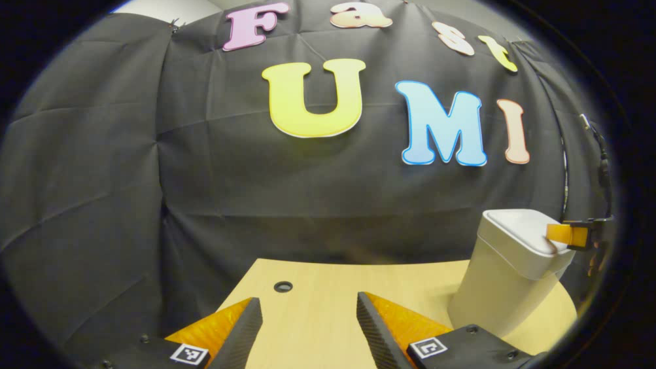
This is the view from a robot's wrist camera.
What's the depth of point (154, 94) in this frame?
Looks like 32.0 inches.
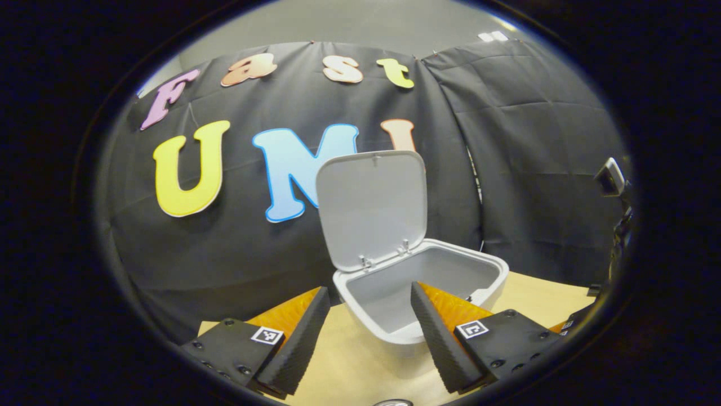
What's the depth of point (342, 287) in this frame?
Looks like 10.8 inches.
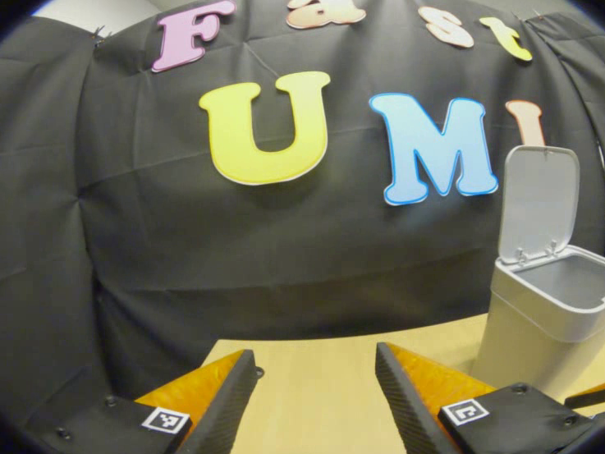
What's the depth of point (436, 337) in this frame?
Looks like 26.0 inches.
